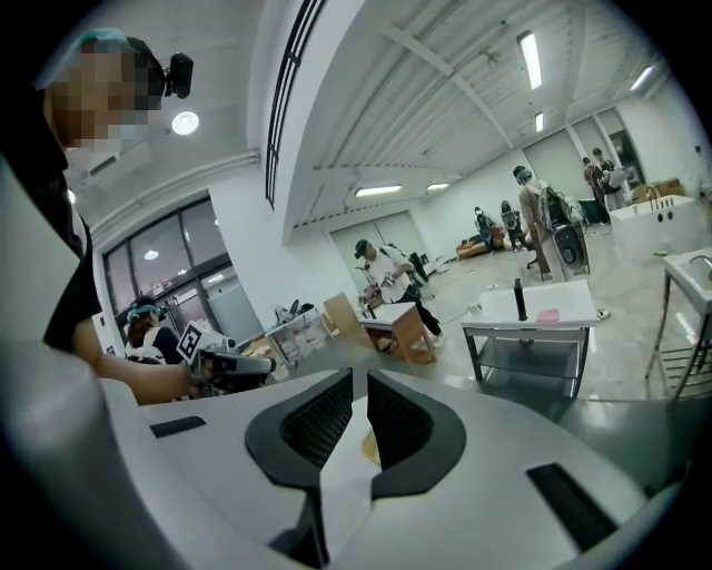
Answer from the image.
The distance between the lens and pixel (472, 157) is 3.1 m.
From where the picture was taken, pixel (258, 344) is about 2.8 m away.
In the real scene, pixel (472, 157) and pixel (258, 344) are separated by 6.4 m, point to point.
The depth of pixel (354, 183) is 2.9 m.
Measured in 3D, the distance from pixel (225, 294) to pixel (496, 379) is 4.5 m.
